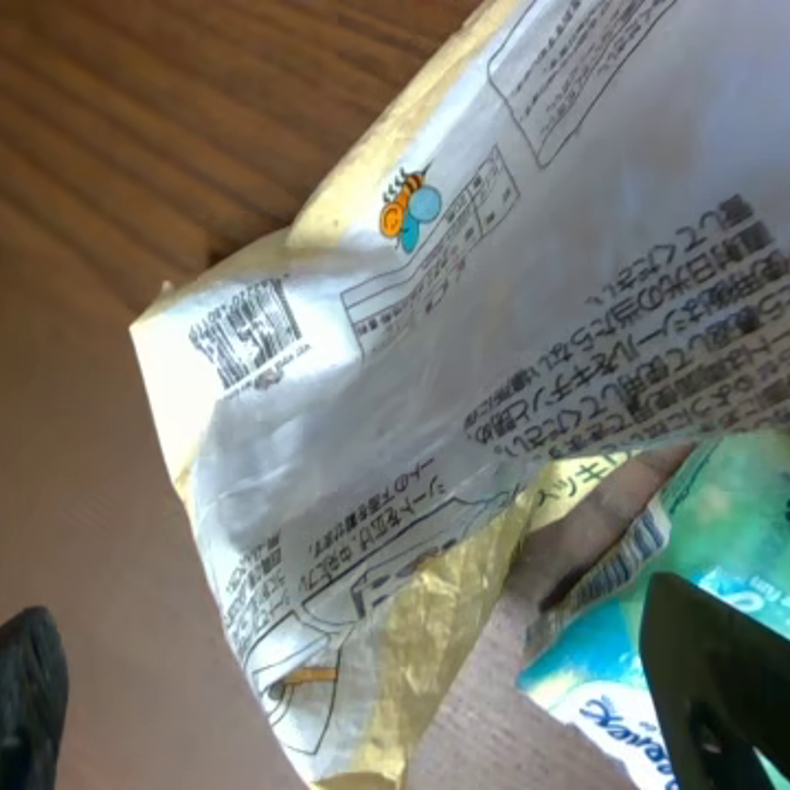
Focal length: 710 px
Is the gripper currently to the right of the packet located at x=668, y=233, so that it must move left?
nope

